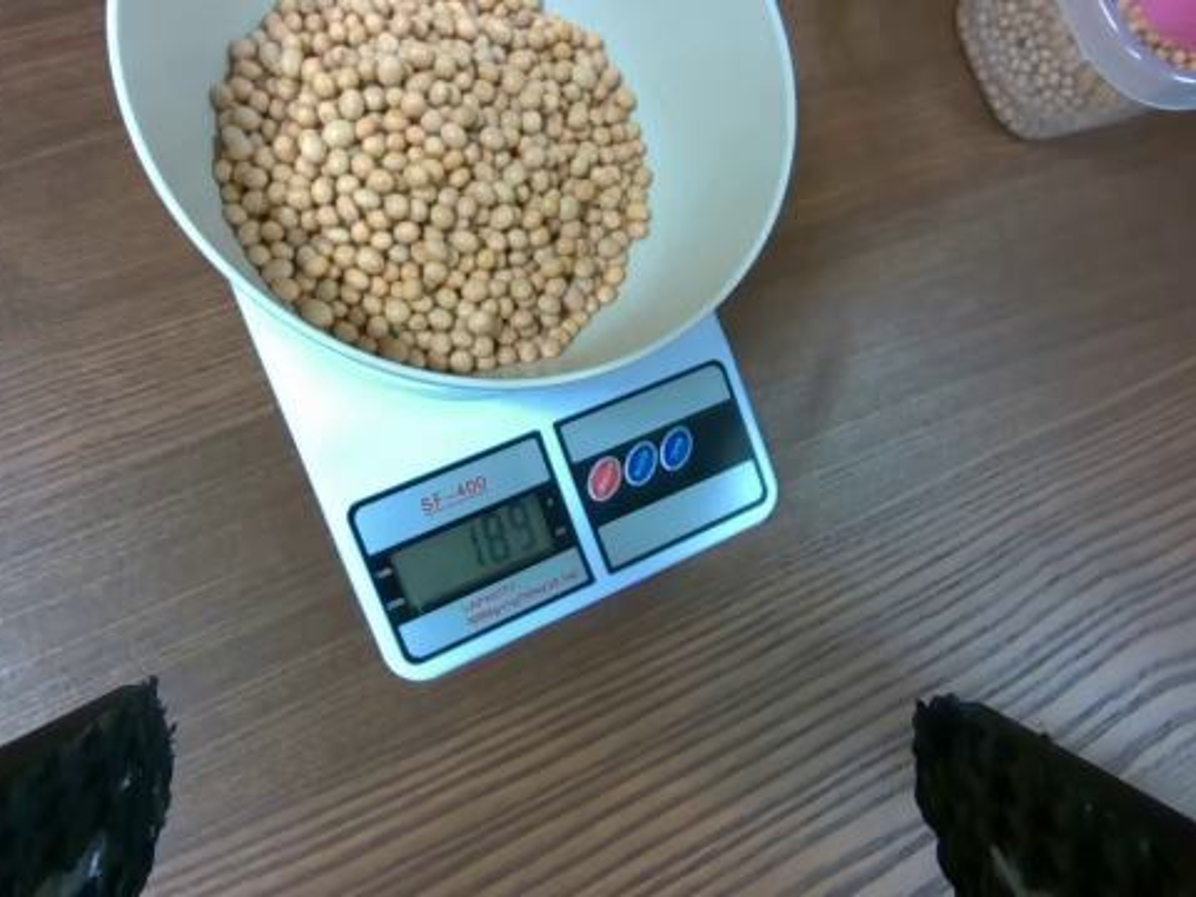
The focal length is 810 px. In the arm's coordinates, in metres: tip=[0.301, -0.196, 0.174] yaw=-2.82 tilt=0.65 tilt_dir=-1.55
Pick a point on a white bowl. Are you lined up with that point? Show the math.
White bowl: pixel (696, 51)
Going straight down, the gripper lands at: (438, 637)
Offset right in the image: about 0.065 m
Offset up in the image: about 0.176 m
Image right, in the arm's axes = (cos(yaw), sin(yaw)) = (cos(-2.82), sin(-2.82)) = (-0.949, -0.316)
Image up, in the arm's axes = (-sin(yaw), cos(yaw)) = (0.316, -0.949)
Move = offset right * image right + offset up * image up = 0.065 * (-0.949, -0.316) + 0.176 * (0.316, -0.949) = (-0.006, -0.188) m
Target = tip + move = (0.301, -0.196) + (-0.006, -0.188) = (0.295, -0.384) m
Length of the move = sqrt((-0.006)^2 + (-0.188)^2) = 0.188 m
Lined up (within 0.02 m)? 0.188 >= 0.02, so no
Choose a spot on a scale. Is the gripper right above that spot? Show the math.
Scale: pixel (514, 499)
Going straight down, the gripper lands at: (438, 637)
Offset right in the image: about 0.023 m
Offset up in the image: about 0.045 m
Image right, in the arm's axes = (cos(yaw), sin(yaw)) = (cos(-2.82), sin(-2.82)) = (-0.949, -0.316)
Image up, in the arm's axes = (-sin(yaw), cos(yaw)) = (0.316, -0.949)
Move = offset right * image right + offset up * image up = 0.023 * (-0.949, -0.316) + 0.045 * (0.316, -0.949) = (-0.008, -0.050) m
Target = tip + move = (0.301, -0.196) + (-0.008, -0.050) = (0.293, -0.246) m
Length of the move = sqrt((-0.008)^2 + (-0.050)^2) = 0.051 m
Lined up (within 0.02 m)? 0.051 >= 0.02, so no
